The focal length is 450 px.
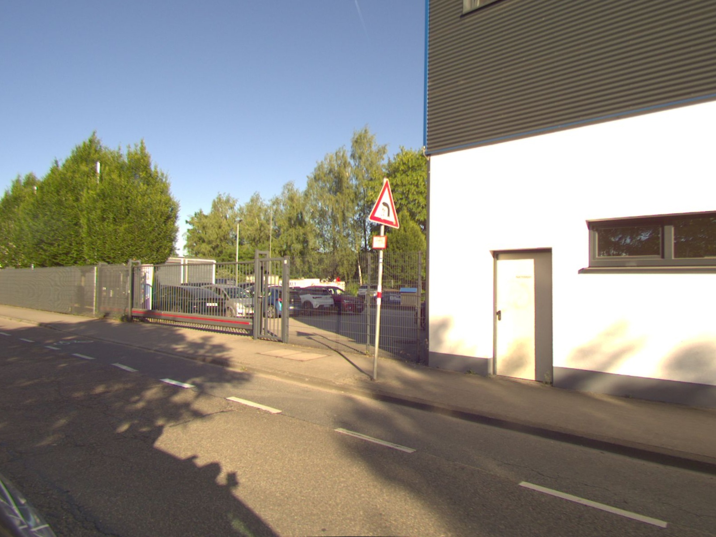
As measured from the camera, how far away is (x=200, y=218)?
68718 mm

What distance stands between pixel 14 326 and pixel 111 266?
3.83 meters

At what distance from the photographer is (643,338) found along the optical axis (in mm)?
6076

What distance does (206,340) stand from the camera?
39.4 ft

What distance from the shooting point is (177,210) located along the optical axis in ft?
64.5

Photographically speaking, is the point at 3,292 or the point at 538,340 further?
the point at 3,292

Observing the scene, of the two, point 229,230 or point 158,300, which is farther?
point 229,230

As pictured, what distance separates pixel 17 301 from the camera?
24671 mm

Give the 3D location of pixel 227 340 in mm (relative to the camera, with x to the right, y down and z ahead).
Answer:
(-3480, 1858, 11876)

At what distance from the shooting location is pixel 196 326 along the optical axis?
13690 mm

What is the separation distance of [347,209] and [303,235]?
814cm

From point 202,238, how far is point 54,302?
47.2m

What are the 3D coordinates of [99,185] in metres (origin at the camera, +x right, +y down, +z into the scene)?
(-10.63, -3.32, 18.32)

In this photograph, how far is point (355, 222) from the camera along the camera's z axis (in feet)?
165

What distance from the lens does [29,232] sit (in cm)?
2392

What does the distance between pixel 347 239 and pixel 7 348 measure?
141ft

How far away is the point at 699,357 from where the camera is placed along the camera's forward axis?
567cm

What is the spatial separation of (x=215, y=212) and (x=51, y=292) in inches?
1874

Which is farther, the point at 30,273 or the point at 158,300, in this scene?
the point at 30,273

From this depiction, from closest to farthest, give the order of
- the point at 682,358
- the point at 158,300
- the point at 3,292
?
the point at 682,358, the point at 158,300, the point at 3,292

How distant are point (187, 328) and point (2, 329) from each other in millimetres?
5866

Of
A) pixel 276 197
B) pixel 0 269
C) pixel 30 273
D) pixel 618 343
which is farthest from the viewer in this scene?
pixel 276 197

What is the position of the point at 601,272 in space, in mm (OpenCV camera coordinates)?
(3506, 60, 6432)
